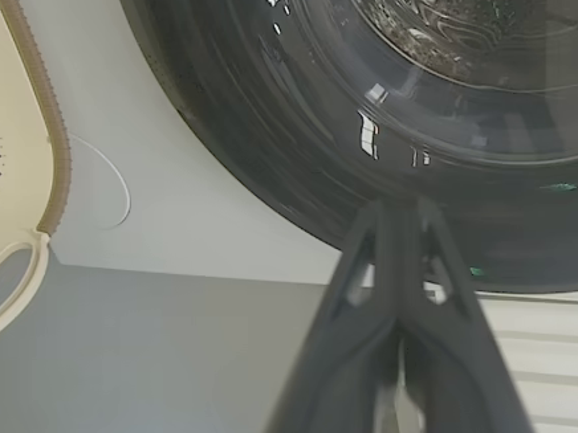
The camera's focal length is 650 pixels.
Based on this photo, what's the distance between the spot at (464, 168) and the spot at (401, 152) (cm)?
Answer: Roughly 4.5 cm.
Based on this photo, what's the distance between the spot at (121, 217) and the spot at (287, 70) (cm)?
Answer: Roughly 26.3 cm.
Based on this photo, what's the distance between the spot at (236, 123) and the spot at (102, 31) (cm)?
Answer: Roughly 13.3 cm.
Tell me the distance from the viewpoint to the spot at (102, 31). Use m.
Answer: Roughly 0.493 m.
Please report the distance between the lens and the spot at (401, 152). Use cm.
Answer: Roughly 44.0 cm.
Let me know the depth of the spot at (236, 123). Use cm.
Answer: Roughly 44.8 cm.
